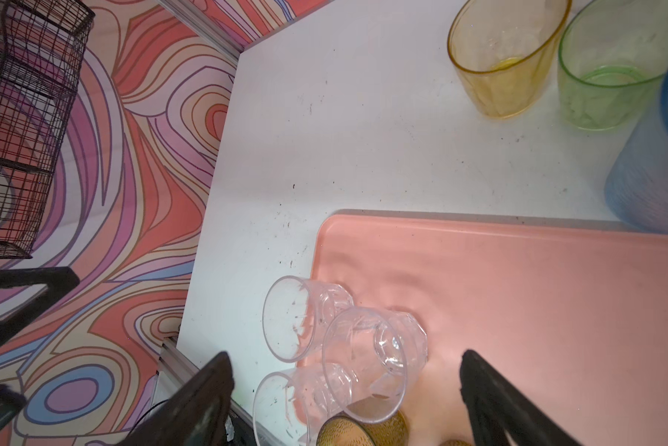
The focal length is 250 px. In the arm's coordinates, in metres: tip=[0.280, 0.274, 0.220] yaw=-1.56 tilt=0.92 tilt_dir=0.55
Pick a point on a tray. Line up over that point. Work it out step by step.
Tray: at (540, 289)
Going straight down, the gripper lands at: (457, 327)
Offset right in the image ≈ 0.075 m
Offset up in the image ≈ 0.033 m
Image right, in the arm's axes = (cos(yaw), sin(yaw)) = (cos(-1.56), sin(-1.56)) = (0.011, -1.000)
Image up, in the arm's axes = (-sin(yaw), cos(yaw)) = (1.000, 0.011)
Move = offset right · image right + offset up · image up = 0.075 · (0.011, -1.000) + 0.033 · (1.000, 0.011) = (0.034, -0.075) m
New position = tip + move = (0.280, 0.274) + (0.034, -0.075) = (0.314, 0.199) m
Distance to move = √(0.034² + (-0.075)²) = 0.082 m
Lined up to begin with (within 0.02 m)? 0.082 ≥ 0.02, so no
